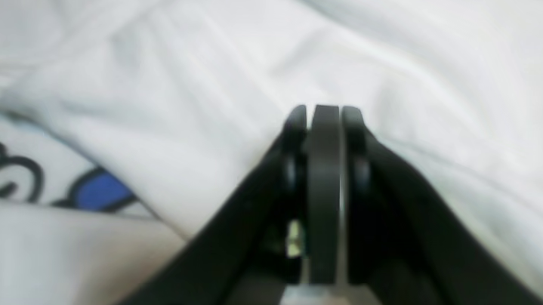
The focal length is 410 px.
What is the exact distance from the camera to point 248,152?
0.519ft

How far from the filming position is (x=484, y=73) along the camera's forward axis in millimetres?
160

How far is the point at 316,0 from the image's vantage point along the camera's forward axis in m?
0.173

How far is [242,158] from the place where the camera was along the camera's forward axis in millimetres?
158

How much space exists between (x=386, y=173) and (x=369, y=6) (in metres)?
0.105

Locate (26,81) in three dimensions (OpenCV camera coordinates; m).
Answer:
(-0.088, -0.026, 0.168)

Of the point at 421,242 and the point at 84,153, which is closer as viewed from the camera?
the point at 421,242

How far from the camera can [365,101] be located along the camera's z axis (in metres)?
0.161

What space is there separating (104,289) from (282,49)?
11.0cm

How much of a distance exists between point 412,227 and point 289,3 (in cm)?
12.8

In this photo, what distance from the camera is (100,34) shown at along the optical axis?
0.570 feet

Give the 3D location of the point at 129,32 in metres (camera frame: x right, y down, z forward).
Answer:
(-0.054, -0.046, 0.173)

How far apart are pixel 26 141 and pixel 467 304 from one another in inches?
6.60

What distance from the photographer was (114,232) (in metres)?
0.157

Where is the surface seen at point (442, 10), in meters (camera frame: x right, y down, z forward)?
(0.072, -0.060, 0.168)

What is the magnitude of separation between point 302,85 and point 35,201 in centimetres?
10.8

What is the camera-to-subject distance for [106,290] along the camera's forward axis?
0.490ft

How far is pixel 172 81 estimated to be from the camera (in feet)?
0.543

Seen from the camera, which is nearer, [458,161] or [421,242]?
[421,242]

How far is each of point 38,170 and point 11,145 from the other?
0.048 ft
